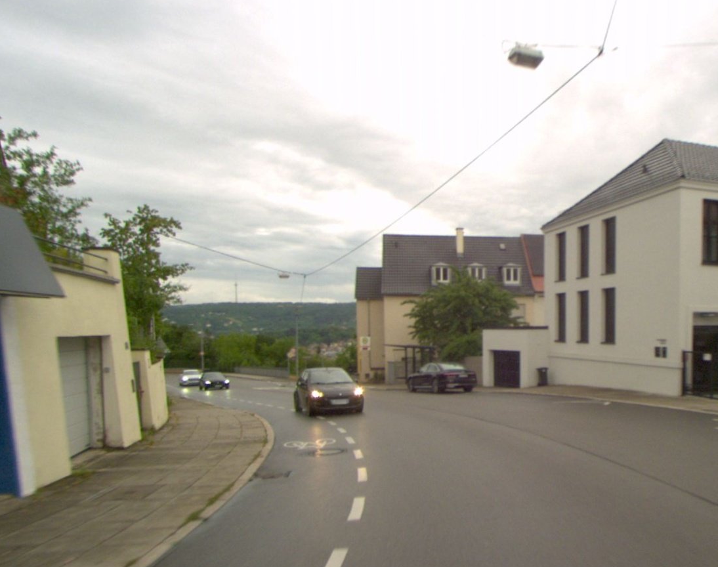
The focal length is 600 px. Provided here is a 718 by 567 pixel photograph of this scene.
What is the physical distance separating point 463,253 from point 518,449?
129ft

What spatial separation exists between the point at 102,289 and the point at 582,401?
14442mm

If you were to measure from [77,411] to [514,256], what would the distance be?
1605 inches

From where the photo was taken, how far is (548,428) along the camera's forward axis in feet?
41.0

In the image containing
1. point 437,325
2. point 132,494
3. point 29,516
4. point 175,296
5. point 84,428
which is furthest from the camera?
point 437,325

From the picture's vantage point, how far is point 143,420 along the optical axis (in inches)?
528

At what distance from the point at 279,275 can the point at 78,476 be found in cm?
2759

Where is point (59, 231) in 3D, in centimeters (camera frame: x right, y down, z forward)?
(-666, -105, 1667)

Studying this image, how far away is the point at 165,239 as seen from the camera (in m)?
19.3

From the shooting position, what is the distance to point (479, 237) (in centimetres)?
5016

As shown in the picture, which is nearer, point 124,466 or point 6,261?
point 6,261

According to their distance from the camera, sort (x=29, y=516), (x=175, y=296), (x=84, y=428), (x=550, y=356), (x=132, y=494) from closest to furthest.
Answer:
1. (x=29, y=516)
2. (x=132, y=494)
3. (x=84, y=428)
4. (x=175, y=296)
5. (x=550, y=356)

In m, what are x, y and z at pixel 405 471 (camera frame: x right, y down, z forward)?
(0.78, 2.84, 8.90)

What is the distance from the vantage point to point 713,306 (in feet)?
62.0

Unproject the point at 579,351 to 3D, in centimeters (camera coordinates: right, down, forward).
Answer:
(1012, 297, 2549)

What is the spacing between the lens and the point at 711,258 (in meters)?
19.3

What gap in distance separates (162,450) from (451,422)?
257 inches

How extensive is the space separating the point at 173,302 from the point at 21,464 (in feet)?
35.3

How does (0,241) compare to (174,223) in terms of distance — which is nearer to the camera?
(0,241)

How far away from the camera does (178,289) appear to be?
18.8m

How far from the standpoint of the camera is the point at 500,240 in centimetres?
5097

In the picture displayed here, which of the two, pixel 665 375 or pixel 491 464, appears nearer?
pixel 491 464

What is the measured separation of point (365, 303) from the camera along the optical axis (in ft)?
166
